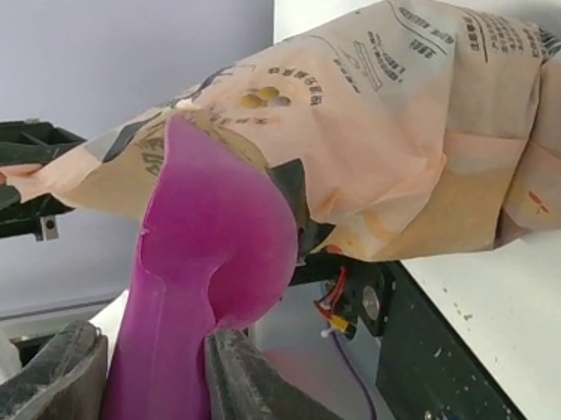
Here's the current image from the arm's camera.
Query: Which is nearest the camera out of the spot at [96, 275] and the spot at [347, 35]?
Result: The spot at [347, 35].
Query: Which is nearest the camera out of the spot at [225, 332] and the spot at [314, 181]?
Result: The spot at [225, 332].
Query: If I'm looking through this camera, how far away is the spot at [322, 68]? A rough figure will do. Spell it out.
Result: Twenty-eight centimetres.
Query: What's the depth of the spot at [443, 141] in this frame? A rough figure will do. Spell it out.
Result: Twenty-nine centimetres.
